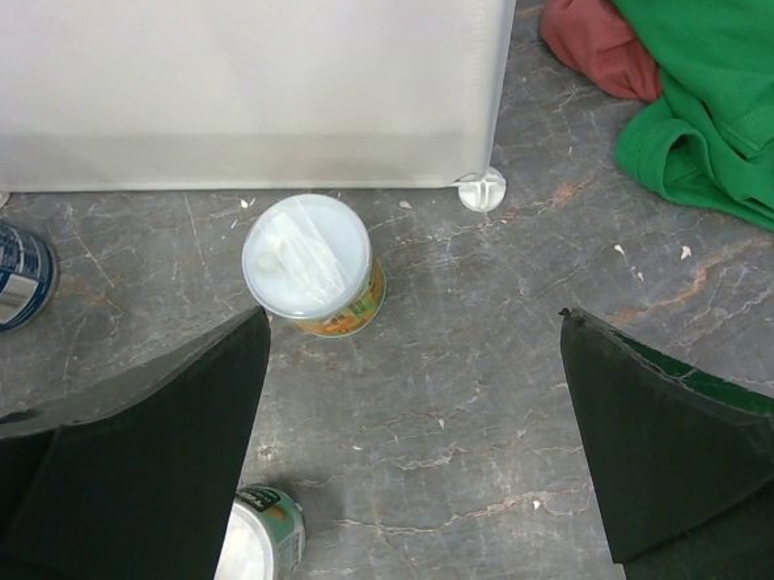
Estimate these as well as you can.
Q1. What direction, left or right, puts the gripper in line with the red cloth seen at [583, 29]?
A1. Right.

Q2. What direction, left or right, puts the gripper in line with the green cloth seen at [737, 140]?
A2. Right.

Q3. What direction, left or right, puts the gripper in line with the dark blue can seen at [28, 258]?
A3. Left.

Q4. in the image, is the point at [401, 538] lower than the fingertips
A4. Yep.

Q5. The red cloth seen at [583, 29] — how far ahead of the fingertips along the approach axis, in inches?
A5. Approx. 11.5 inches.

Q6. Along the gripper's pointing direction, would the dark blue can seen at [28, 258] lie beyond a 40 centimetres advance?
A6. Nope.

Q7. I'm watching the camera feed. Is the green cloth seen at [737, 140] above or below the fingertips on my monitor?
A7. Above.

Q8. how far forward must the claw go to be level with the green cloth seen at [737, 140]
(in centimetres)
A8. Approx. 19.3 centimetres.

